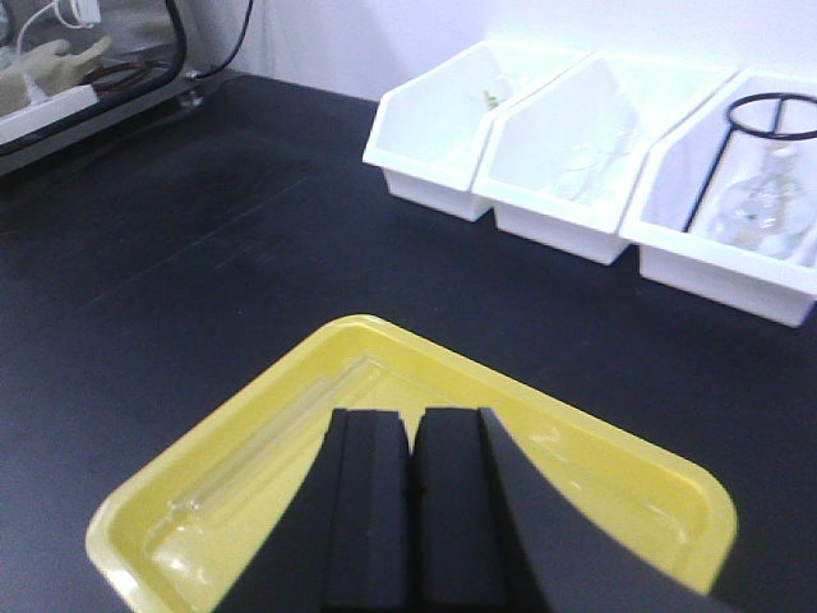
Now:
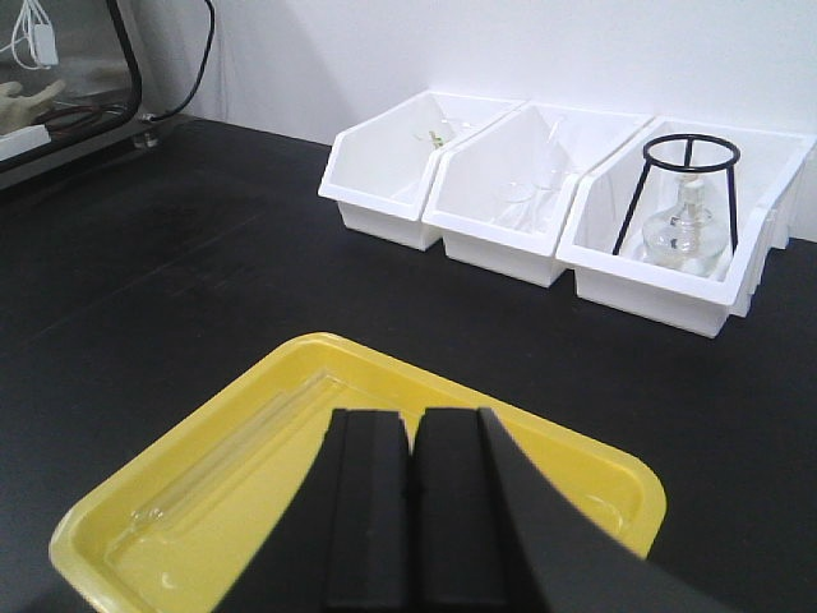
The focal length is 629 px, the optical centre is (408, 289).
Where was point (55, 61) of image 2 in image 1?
[98, 19]
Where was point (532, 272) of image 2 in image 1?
[592, 248]
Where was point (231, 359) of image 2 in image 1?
[272, 338]
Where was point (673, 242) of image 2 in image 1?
[754, 216]
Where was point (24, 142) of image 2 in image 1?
[73, 103]
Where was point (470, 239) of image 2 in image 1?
[524, 211]
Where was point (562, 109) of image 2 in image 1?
[631, 62]
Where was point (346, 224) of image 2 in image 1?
[391, 191]
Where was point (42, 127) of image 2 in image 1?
[89, 86]
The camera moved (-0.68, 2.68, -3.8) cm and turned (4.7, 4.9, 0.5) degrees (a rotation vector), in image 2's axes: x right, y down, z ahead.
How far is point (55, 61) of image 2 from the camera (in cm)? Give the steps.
Match in image 1: (98, 19)
Lens distortion: small
With the camera's turn undone = (98, 19) rotated by (-4.7, -4.9, -0.5) degrees = (37, 70)
Shift in x = 37 − 55 = -18 px
Pixels from centre = 37 − 408 = -371 px
Depth = (focal length × move right − pixels from centre × move ahead) ÷ shift = (629 × (-0.68) − (-371) × (-3.8)) ÷ (-18) = (-427.72 − 1409.8) ÷ (-18) = -1837.52 ÷ (-18) = 102.1 cm
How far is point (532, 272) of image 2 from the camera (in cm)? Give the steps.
Match in image 1: (592, 248)
Lens distortion: small
With the camera's turn undone = (592, 248) rotated by (-4.7, -4.9, -0.5) degrees = (534, 299)
Shift in y = 299 − 272 = 27 px
Pixels from centre = 299 − 289 = 10 px
Depth = (focal length × move down − pixels from centre × move ahead) ÷ shift = (629 × 2.68 − 10 × (-3.8)) ÷ 27 = (1685.72 − (-38)) ÷ 27 = 1723.72 ÷ 27 = 63.8 cm
